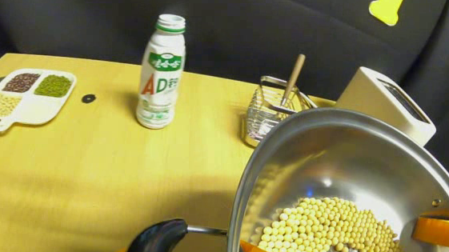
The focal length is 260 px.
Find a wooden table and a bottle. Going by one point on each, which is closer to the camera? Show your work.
Wooden table: pixel (13, 197), depth ≈ 27.1 cm
Bottle: pixel (160, 73), depth ≈ 35.4 cm
Comparison: 27.1 < 35.4
Answer: wooden table
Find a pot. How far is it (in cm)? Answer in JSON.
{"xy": [358, 189], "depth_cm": 22.4}
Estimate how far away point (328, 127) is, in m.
0.202
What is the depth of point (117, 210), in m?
0.299
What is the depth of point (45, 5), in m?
0.480
